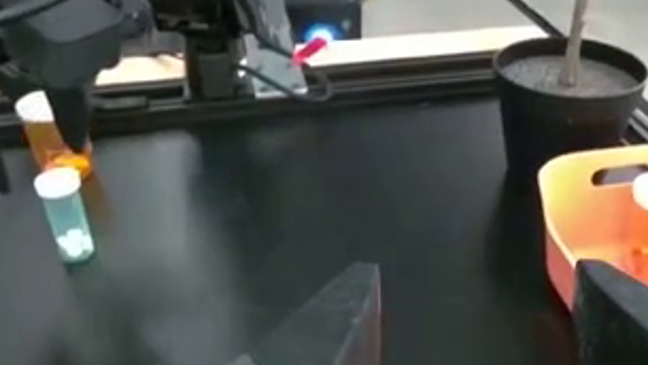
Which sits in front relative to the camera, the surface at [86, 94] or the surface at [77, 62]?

The surface at [77, 62]

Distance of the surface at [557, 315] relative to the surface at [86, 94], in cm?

33.8 centimeters

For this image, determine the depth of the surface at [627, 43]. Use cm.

285.4 centimeters

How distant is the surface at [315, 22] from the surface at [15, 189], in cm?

178.9 centimeters

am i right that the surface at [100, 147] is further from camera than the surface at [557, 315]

Yep

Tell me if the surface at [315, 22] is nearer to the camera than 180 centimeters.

Nope

